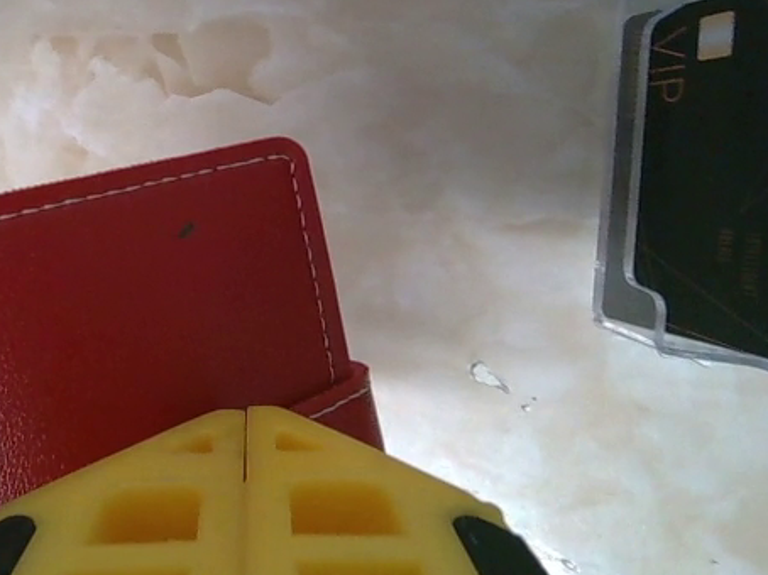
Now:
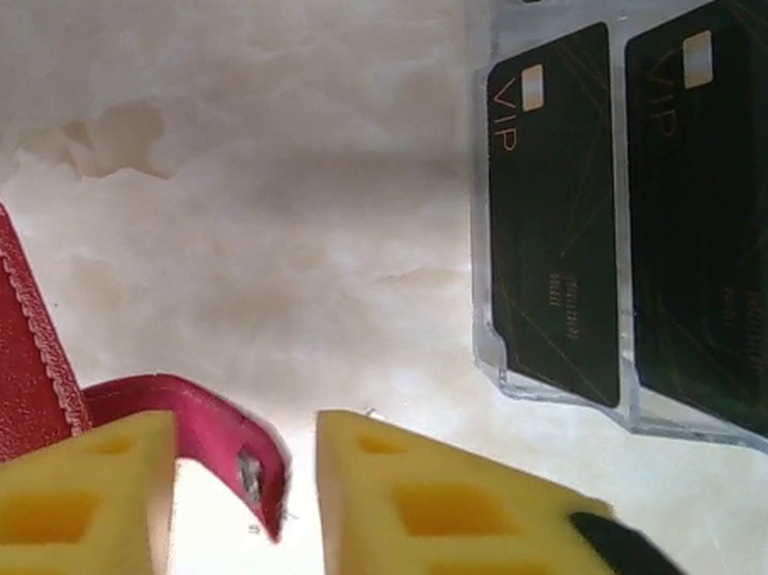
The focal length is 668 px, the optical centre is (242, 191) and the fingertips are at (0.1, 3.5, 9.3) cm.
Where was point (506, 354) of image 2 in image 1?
[665, 312]
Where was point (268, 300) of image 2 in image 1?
[374, 241]
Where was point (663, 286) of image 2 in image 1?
out of view
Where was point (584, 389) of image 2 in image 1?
[763, 349]
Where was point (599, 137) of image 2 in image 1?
out of view
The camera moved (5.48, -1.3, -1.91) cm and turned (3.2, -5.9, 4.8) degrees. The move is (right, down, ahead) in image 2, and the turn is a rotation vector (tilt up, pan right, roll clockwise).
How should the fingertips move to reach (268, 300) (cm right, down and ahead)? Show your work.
In image 1: (374, 241)
Lens distortion: small
Without the rotation = (374, 241) rotated by (-3.2, 5.9, -4.8) degrees = (454, 266)
Shift in x = 454 − 268 = 186 px
Pixels from centre = 454 − 242 = 212 px
Depth = (focal length × move right − pixels from centre × move ahead) ÷ shift = (668 × 5.48 − 212 × (-1.91)) ÷ 186 = (3660.64 − (-404.92)) ÷ 186 = 4065.56 ÷ 186 = 21.9 cm
Right of the camera = (x − centre x) × depth ÷ focal length = (268 − 242) × 21.9 ÷ 668 = 0.9 cm
Down from the camera = (y − centre y) × depth ÷ focal length = (300 − 191) × 21.9 ÷ 668 = 3.6 cm
Offset = (right, down, depth) − fingertips = (0.9, 3.6, 21.9) − (0.1, 3.5, 9.3) = (0.8, 0.1, 12.6) cm
Between the fingers? no
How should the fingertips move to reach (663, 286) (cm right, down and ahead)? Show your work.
In image 1: out of view, so can't triangulate
Depth ≈ 14.0 cm
Right of the camera ≈ 9.0 cm
Down from the camera ≈ 2.0 cm
Offset = (right, down, depth) − fingertips = (9.0, 2.0, 14.0) − (0.1, 3.5, 9.3) = (8.9, -1.5, 4.7) cm
Between the fingers? no
